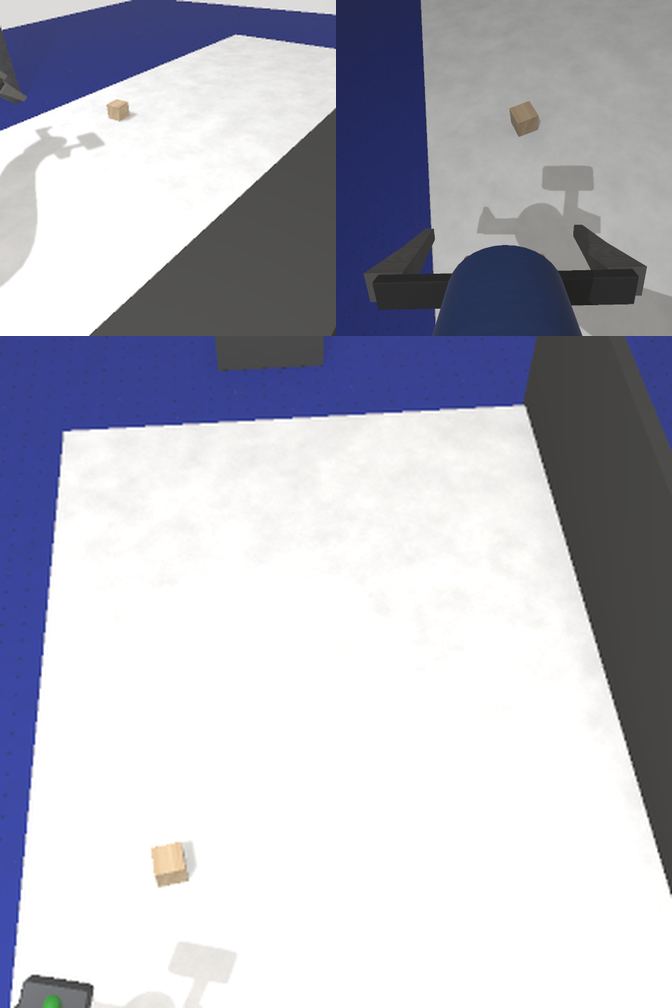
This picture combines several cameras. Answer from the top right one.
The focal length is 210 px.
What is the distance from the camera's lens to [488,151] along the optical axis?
339 millimetres

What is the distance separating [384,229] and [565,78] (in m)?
1.036

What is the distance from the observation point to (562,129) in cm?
34.2

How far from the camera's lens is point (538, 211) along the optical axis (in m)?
0.283

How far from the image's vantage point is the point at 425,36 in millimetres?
531

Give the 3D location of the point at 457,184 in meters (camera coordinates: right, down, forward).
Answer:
(-0.072, 0.025, 0.317)

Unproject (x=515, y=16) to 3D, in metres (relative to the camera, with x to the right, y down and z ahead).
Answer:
(0.030, -0.385, 0.524)

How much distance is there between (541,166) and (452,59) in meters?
0.340

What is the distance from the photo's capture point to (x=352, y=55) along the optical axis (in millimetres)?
1783

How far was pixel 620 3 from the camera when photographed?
1.621 feet

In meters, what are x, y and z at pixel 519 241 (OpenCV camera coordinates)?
(0.021, 0.096, 0.267)

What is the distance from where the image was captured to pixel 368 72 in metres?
1.631

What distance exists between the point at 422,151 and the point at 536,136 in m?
1.005

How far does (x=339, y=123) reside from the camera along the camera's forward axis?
1.393 m

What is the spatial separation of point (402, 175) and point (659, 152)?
3.762ft

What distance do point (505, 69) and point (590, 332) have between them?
444mm

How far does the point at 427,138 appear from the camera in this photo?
36.8 cm
